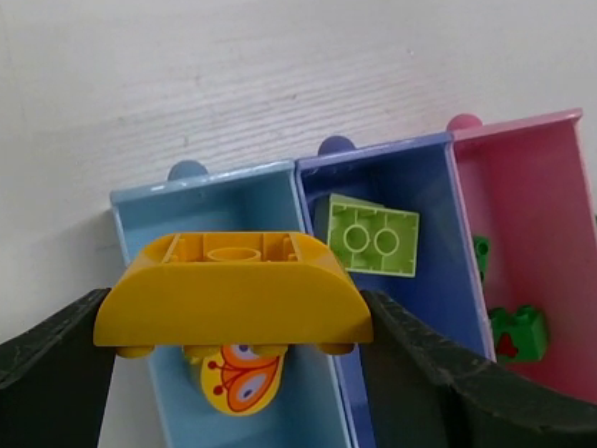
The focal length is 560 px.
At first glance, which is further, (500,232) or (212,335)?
(500,232)

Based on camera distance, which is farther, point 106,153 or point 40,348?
point 106,153

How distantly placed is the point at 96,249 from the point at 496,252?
230 millimetres

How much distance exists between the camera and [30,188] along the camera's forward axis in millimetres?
262

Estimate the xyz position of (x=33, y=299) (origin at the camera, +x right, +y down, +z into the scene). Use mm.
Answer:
(-128, 37, 261)

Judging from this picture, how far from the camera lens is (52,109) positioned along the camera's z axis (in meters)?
0.267

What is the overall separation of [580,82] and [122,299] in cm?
35.4

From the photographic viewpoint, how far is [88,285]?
26.9cm

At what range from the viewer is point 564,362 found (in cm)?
31.7

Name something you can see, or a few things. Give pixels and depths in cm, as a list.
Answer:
- yellow-orange curved brick (232, 291): 12.1 cm

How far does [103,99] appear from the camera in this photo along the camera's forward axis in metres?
0.276

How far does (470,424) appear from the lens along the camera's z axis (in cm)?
7.1

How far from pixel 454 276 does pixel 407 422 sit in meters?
0.178

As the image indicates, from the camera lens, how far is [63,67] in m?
0.270

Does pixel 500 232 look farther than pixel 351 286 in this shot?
Yes

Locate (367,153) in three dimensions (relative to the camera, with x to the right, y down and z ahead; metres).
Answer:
(0.029, -0.029, 0.240)

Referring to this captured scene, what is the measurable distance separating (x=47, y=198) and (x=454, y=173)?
192 millimetres

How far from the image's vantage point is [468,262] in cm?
25.9
